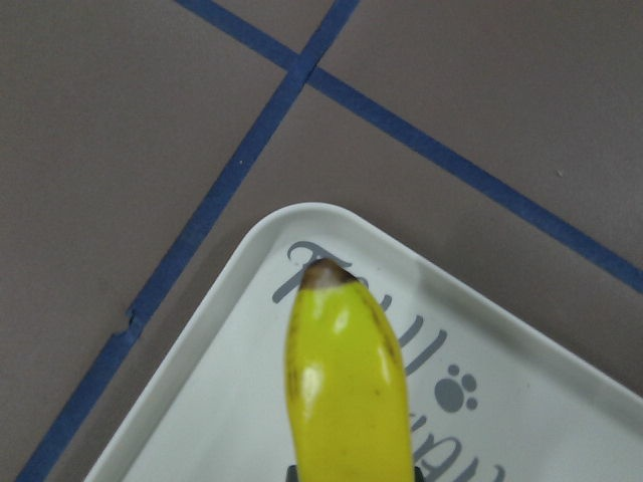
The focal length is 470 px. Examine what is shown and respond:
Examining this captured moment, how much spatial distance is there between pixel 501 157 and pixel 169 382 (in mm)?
175

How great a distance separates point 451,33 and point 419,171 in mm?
69

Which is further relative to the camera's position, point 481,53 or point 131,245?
point 481,53

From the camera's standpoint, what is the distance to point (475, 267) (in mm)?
208

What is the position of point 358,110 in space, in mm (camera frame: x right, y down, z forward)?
(16, -60, 213)

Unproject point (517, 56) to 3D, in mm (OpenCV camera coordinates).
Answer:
(93, -89, 222)

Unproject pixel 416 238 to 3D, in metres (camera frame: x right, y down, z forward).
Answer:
(0.042, -0.002, 0.208)

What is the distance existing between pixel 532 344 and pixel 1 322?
0.729 feet

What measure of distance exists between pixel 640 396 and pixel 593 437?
0.030 meters

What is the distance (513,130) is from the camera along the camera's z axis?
217 millimetres

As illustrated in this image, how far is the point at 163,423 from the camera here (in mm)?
189

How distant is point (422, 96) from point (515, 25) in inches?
2.36

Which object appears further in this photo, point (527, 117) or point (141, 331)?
point (527, 117)

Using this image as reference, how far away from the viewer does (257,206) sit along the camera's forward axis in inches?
8.04

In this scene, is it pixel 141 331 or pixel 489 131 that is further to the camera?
pixel 489 131

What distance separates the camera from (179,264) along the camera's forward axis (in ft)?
0.652

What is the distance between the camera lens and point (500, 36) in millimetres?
222

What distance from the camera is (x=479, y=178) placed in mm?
213

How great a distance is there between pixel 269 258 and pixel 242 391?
5.6cm

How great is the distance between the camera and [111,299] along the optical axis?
19.5 cm

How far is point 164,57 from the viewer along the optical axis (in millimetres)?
209
